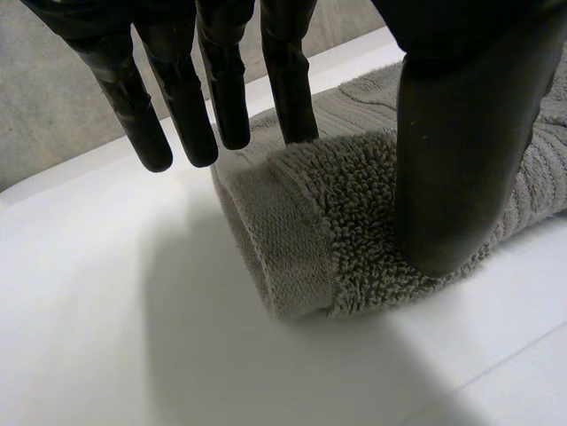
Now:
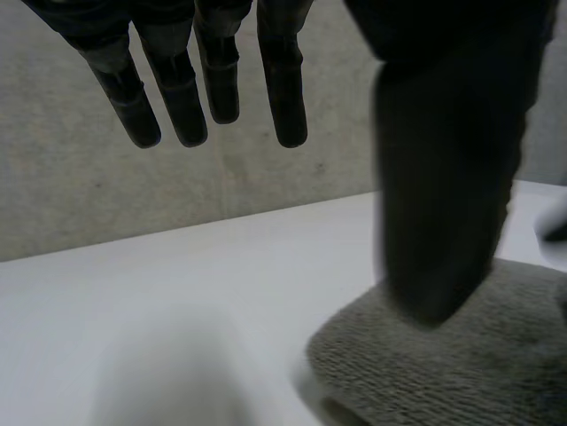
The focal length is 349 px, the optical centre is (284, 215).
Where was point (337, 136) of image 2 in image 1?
out of view
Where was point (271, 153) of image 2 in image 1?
out of view
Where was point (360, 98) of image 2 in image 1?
out of view
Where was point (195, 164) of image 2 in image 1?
out of view
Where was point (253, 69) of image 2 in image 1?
out of view
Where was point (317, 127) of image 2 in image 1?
out of view
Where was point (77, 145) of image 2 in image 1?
out of view
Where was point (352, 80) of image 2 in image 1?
out of view
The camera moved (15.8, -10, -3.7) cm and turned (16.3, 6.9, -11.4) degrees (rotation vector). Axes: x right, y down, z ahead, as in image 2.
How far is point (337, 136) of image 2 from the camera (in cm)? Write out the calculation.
Same point in image 1: out of view, so can't triangulate
Estimated depth ≈ 73.7 cm
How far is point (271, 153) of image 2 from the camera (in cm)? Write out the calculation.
Same point in image 1: out of view, so can't triangulate
Estimated depth ≈ 69.1 cm
